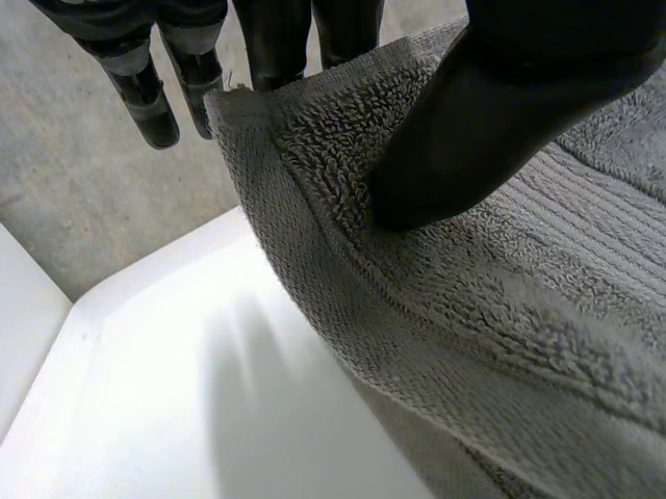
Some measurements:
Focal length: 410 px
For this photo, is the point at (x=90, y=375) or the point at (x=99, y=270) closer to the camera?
point at (x=90, y=375)
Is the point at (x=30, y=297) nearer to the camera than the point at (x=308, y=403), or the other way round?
point at (x=308, y=403)
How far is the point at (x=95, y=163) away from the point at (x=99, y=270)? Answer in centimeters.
14.1
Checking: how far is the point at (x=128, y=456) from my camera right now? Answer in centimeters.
23.4
